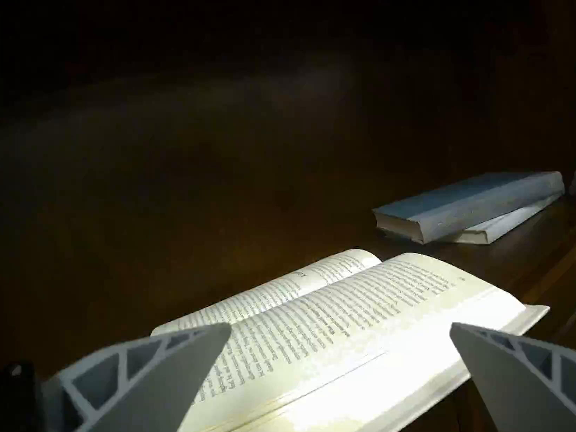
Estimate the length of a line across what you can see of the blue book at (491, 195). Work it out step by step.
Actual span ≈ 29.0 cm
Edge pixels: (384, 230), (560, 174)
Span in the image = √((560 - 384)² + (230 - 174)²) = 185 px
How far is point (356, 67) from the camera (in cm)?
54.5
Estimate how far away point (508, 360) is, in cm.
7.7
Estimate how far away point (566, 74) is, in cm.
45.1
